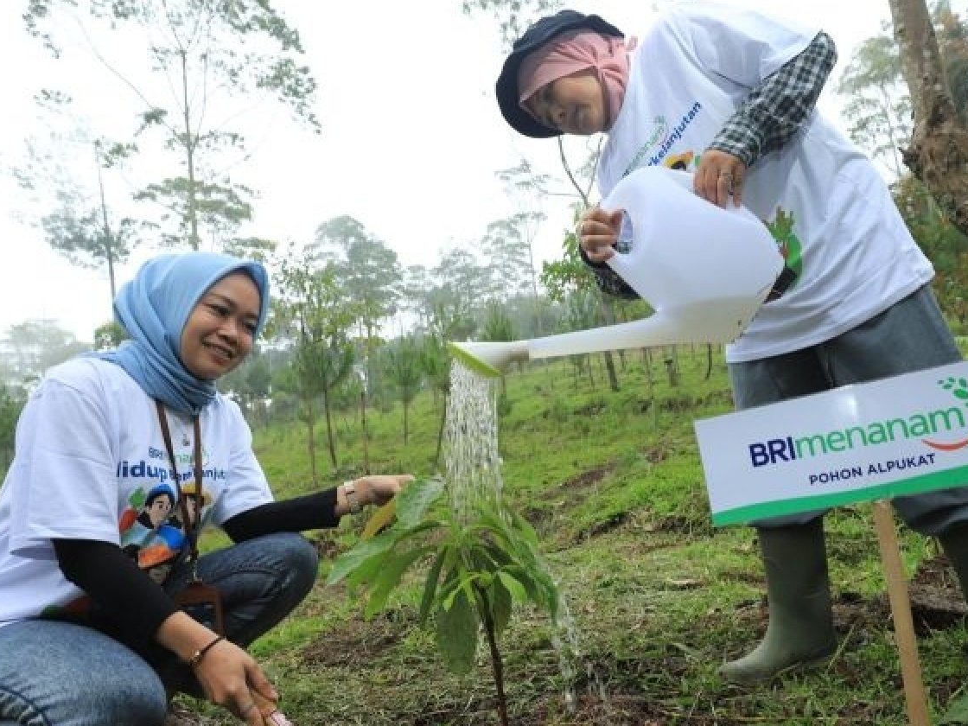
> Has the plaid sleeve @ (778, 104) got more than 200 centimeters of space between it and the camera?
no
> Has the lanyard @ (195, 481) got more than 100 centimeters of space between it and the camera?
yes
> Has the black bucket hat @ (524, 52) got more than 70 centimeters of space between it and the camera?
yes
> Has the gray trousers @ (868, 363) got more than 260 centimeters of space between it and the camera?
no
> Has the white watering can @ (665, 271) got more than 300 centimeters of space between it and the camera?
no
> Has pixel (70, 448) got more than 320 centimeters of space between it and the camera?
no
